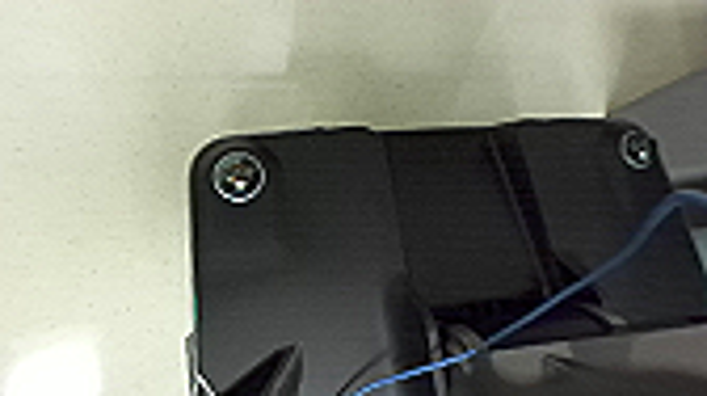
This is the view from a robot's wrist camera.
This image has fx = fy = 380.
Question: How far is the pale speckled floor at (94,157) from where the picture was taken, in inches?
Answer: Around 25.9 inches

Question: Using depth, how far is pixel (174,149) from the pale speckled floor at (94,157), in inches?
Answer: Around 5.1 inches

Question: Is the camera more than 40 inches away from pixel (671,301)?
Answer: No

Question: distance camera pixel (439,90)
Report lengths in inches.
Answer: Around 32.4 inches

